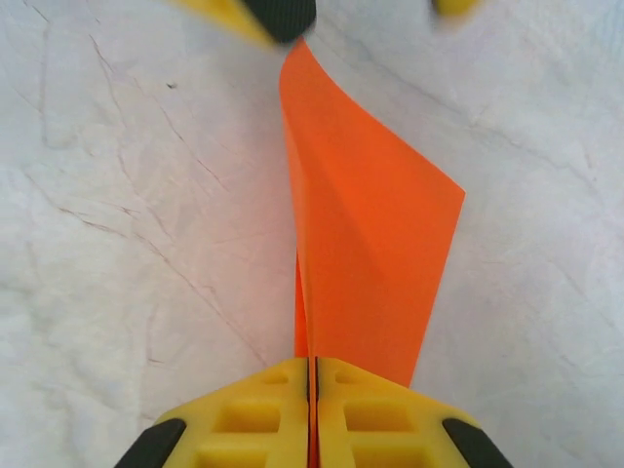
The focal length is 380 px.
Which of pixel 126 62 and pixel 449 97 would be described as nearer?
pixel 126 62

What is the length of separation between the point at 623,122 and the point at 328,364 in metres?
0.24

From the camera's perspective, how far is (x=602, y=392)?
0.462 ft

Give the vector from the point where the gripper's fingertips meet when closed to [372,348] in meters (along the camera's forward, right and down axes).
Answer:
(0.036, 0.020, 0.003)

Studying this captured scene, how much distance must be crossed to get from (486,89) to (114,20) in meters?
0.18

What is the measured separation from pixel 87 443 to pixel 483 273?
143 millimetres

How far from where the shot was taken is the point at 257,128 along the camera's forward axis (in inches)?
6.11

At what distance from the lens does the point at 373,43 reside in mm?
197

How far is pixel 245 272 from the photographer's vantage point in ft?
0.42

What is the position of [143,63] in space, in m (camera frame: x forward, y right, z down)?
(0.155, -0.067, -0.070)

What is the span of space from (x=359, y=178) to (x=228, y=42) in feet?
0.29

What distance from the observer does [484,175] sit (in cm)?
17.5

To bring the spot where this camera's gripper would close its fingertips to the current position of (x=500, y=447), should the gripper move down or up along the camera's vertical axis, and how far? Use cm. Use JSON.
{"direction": "down", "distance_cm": 3.4}

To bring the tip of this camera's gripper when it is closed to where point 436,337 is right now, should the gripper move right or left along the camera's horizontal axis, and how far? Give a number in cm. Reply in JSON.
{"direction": "right", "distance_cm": 4.4}

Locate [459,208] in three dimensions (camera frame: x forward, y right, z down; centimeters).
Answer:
(16.3, 6.5, -1.2)

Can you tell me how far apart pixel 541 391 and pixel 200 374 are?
0.12m

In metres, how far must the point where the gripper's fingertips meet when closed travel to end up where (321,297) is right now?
0.04

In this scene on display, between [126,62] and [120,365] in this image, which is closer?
[120,365]

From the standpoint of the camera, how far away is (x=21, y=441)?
95 millimetres

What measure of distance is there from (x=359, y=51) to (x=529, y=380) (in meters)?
0.16

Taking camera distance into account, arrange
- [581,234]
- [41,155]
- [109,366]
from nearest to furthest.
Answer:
[109,366], [41,155], [581,234]

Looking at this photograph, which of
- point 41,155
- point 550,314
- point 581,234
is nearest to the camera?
point 41,155

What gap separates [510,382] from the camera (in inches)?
5.27

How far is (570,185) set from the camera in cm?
18.6

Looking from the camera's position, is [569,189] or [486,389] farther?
[569,189]

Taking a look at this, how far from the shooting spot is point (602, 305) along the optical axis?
0.16 metres

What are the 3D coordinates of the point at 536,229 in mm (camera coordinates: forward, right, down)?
(168, 102, -3)
